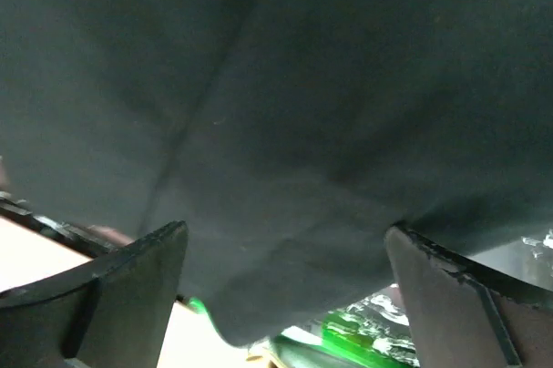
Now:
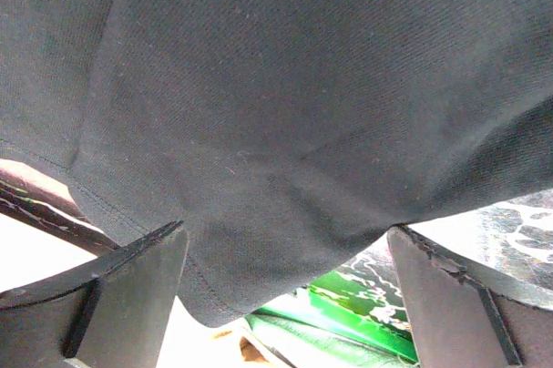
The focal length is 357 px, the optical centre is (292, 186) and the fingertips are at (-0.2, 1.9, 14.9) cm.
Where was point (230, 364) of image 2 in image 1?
out of view
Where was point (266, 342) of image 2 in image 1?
[288, 365]
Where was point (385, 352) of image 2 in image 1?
out of view
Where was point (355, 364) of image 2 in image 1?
out of view
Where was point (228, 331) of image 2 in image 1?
[258, 355]
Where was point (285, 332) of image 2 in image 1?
[306, 359]
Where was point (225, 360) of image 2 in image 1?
out of view
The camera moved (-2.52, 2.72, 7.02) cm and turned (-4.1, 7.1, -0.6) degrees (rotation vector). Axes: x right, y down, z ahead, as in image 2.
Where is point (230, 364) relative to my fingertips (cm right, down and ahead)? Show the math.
Same point in image 1: out of view, so can't triangulate
Depth by eye ≈ 28.2 cm
Right of the camera ≈ -4.9 cm
Down from the camera ≈ 14.3 cm
From the fingertips = (right, down, depth) - fingertips = (-4.9, 14.3, 28.2) - (-0.2, 1.9, 14.9) = (-4.7, 12.4, 13.3) cm
Would closing now pinch that exact spot? no
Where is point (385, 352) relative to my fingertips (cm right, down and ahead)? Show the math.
Same point in image 1: out of view, so can't triangulate
Depth by eye ≈ 25.9 cm
Right of the camera ≈ 6.8 cm
Down from the camera ≈ 12.2 cm
From the fingertips = (right, down, depth) - fingertips = (6.8, 12.2, 25.9) - (-0.2, 1.9, 14.9) = (7.0, 10.3, 11.0) cm
Would closing now pinch that exact spot? no
